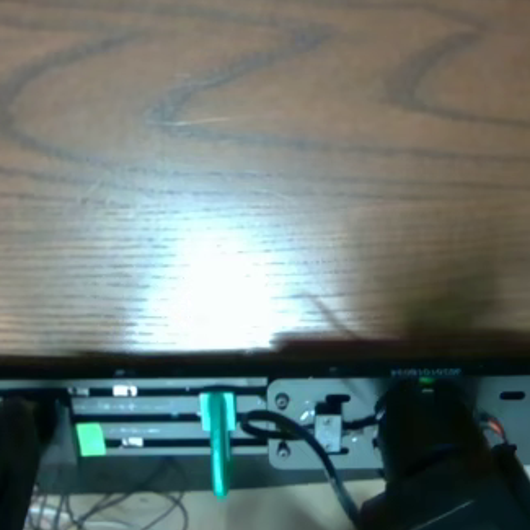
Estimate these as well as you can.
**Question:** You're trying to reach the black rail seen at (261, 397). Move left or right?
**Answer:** left

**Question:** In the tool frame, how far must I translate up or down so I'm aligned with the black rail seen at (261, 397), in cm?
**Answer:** down: 16.1 centimeters

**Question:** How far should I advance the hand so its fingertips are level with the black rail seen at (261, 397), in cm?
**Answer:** ~19.4 centimeters

